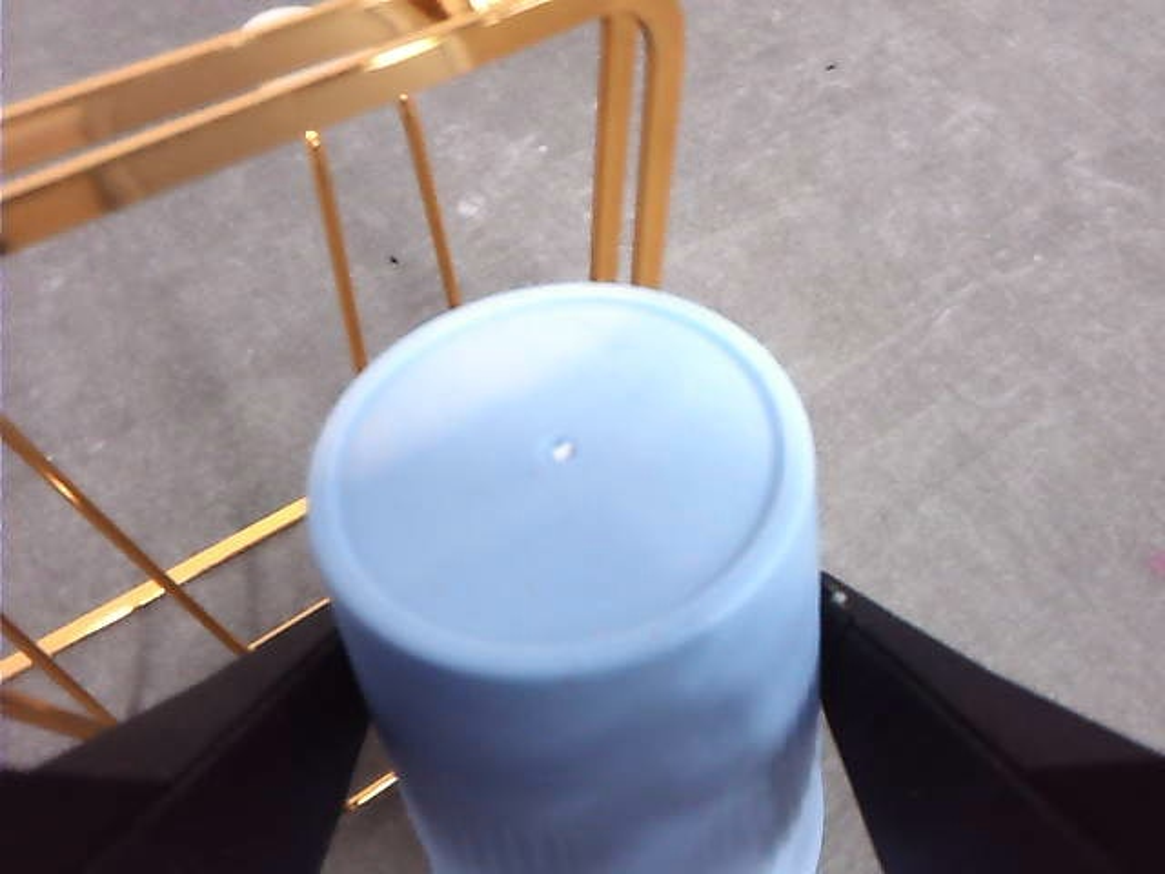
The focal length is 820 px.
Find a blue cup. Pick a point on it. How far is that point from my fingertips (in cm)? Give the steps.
Where the fingertips would meet: at (595, 605), depth: about 13.3 cm
Blue cup: at (565, 499), depth: about 8.4 cm
Forward = object depth - fingertip depth = 8.4 - 13.3 = -4.9 cm
Right of the fingertips: about -0.3 cm
Down from the fingertips: about -2.1 cm
Straight-line distance = sqrt(forward^2 + right^2 + down^2) = sqrt((-4.9)^2 + (-0.3)^2 + (-2.1)^2) = 5.3 cm
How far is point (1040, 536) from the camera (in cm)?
25.3
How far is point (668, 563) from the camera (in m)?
0.079
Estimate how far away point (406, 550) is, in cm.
8.2
